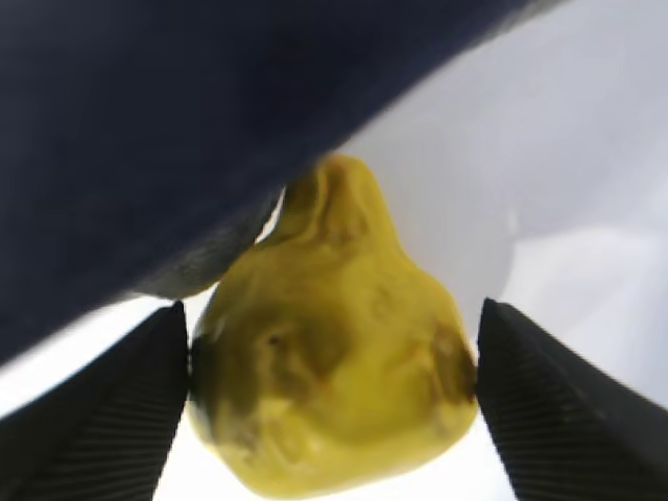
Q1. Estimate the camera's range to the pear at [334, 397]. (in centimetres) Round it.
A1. 11 centimeters

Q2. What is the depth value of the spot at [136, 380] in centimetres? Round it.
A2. 9 centimeters

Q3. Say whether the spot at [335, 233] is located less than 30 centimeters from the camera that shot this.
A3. yep

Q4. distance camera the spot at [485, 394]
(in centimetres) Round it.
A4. 12 centimeters

